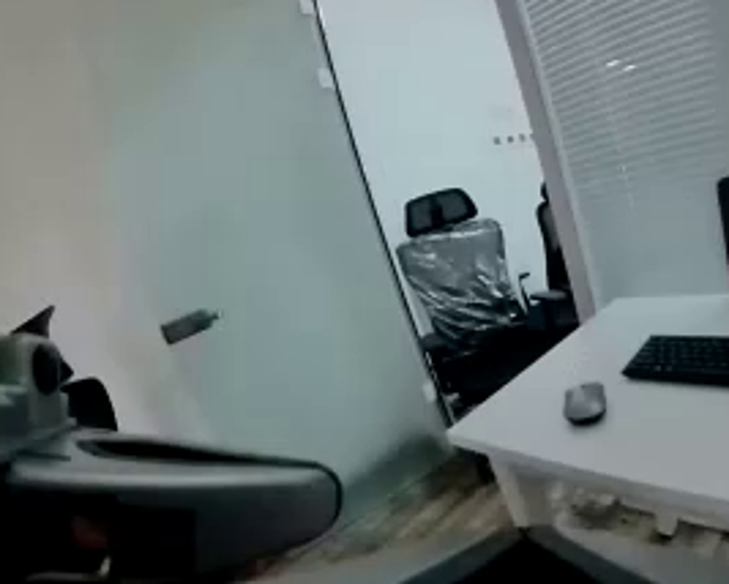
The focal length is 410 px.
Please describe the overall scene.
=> The photo shows a tilted view of an office with a white desk on the right, on which a keyboard and a mouse rest. A frosted glass panel stands on the left, and beyond it is an office chair whose backrest is covered in clear plastic. Part of a grey and black device is visible in the lower left foreground.
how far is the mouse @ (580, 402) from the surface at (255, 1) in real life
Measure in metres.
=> 1.92
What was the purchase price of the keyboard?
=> The purchase price of the keyboard cannot be determined from the photo.
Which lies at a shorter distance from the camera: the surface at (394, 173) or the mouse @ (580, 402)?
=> mouse @ (580, 402)
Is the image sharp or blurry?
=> The image is somewhat blurry, with fine details appearing soft.
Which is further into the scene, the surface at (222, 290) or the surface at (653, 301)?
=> surface at (222, 290)
